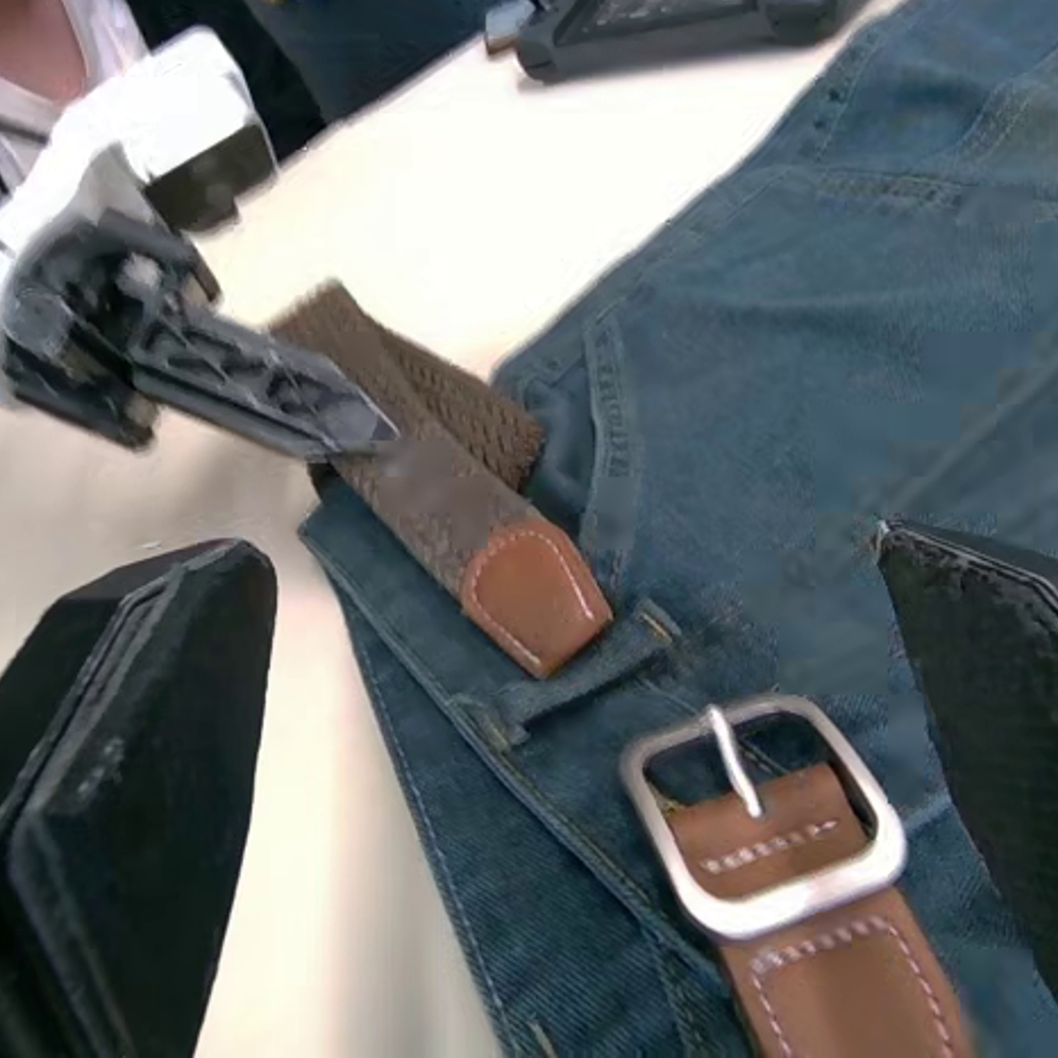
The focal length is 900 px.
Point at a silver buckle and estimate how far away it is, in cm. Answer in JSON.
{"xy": [739, 920], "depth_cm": 14.2}
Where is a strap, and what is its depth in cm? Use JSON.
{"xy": [446, 484], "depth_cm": 23.8}
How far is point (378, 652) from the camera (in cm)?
23.7
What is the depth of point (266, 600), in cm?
9.7
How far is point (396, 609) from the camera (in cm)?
24.1
